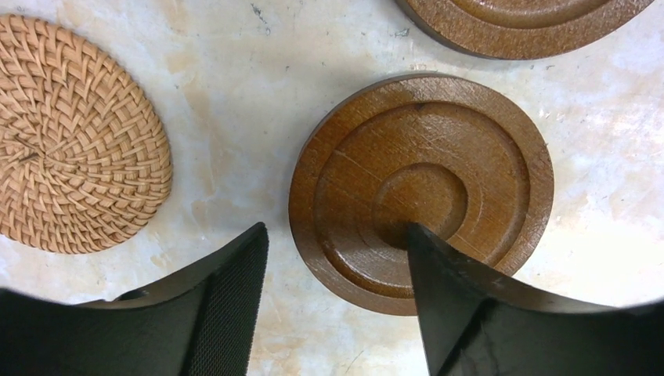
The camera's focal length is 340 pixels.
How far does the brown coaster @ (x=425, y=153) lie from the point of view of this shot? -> 13 centimetres
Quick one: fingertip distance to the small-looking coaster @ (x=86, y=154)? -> 11 centimetres
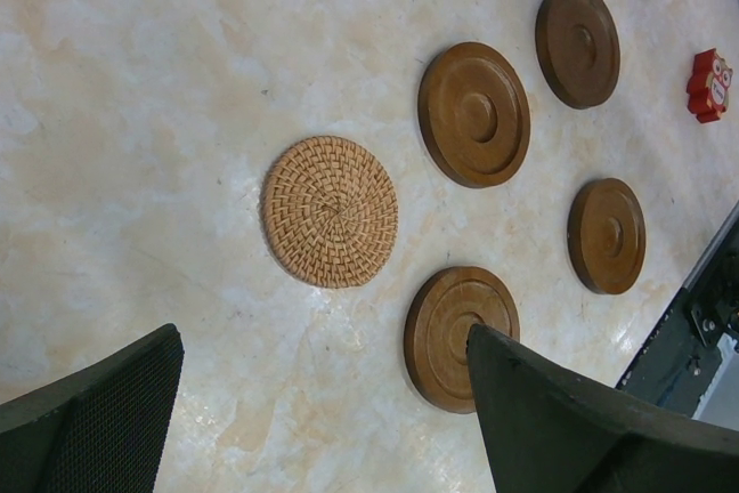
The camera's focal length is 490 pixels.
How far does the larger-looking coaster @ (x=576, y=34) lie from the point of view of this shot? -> 44 centimetres
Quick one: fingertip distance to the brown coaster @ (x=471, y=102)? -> 29 centimetres
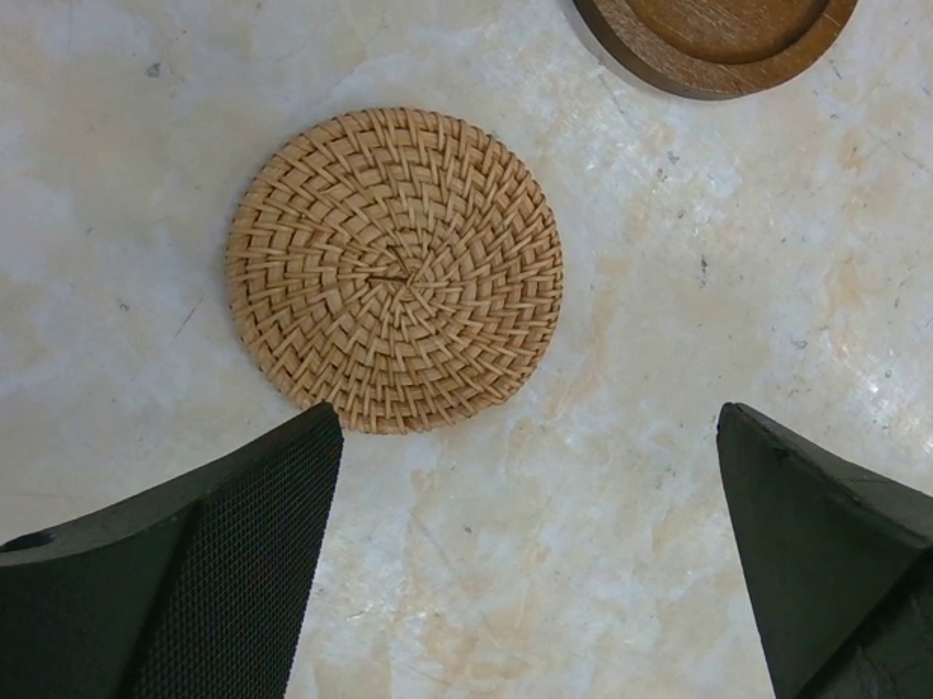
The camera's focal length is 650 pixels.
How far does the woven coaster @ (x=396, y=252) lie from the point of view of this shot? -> 19 centimetres
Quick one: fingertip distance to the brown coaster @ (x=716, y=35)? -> 14 centimetres
